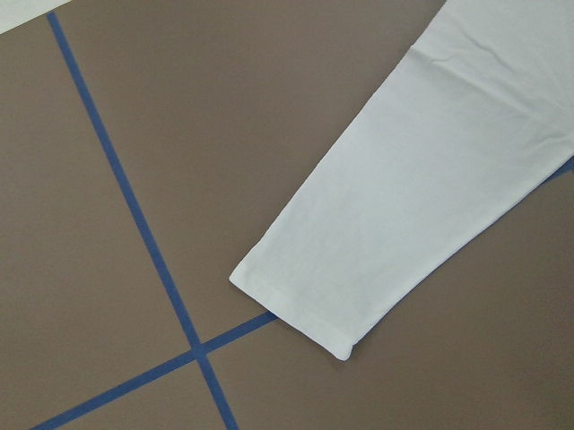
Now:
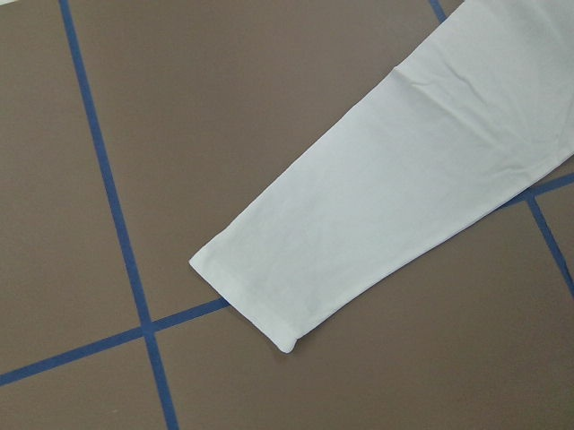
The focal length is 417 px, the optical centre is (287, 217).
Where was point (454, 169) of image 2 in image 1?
[489, 146]
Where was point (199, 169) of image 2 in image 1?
[225, 183]
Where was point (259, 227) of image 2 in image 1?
[296, 233]
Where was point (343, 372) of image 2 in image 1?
[404, 371]
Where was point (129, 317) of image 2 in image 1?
[178, 341]
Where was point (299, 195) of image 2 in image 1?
[331, 195]
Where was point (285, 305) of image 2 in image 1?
[334, 311]
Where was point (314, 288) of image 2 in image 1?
[361, 290]
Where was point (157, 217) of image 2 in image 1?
[190, 237]
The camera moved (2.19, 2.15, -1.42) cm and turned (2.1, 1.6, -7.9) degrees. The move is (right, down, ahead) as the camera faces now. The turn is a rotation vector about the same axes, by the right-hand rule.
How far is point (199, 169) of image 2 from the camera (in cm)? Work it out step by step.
In image 1: (225, 183)
Lens distortion: small
Without the rotation = (225, 183) rotated by (-2.1, -1.6, 7.9) degrees = (217, 189)
Disparity in y = 189 − 169 = 20 px
Pixels from centre = 189 − 217 = -28 px
Depth = (focal length × move down − pixels from centre × move ahead) ÷ disparity = (417 × 2.15 − (-28) × (-1.42)) ÷ 20 = (896.55 − 39.76) ÷ 20 = 856.79 ÷ 20 = 42.8 cm
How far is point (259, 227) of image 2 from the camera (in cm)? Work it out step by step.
In image 1: (296, 233)
Lens distortion: small
Without the rotation = (296, 233) rotated by (-2.1, -1.6, 7.9) degrees = (281, 249)
Disparity in x = 281 − 259 = 22 px
Pixels from centre = 281 − 287 = -6 px
Depth = (focal length × move right − pixels from centre × move ahead) ÷ disparity = (417 × 2.19 − (-6) × (-1.42)) ÷ 22 = (913.23 − 8.52) ÷ 22 = 904.71 ÷ 22 = 41.1 cm
